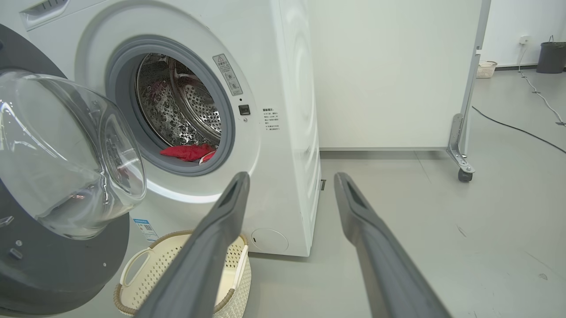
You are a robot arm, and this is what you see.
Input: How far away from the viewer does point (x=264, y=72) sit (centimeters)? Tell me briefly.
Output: It's about 40 cm away.
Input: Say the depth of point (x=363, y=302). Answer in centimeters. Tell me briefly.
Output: About 55 cm.
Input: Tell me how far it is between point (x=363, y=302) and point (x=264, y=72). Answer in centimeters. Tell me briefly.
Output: Estimated: 58 cm.
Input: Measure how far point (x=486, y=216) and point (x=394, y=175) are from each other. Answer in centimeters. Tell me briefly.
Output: It comes to 37 cm.
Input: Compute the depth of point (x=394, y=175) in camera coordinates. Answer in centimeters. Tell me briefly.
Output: 102 cm from the camera.
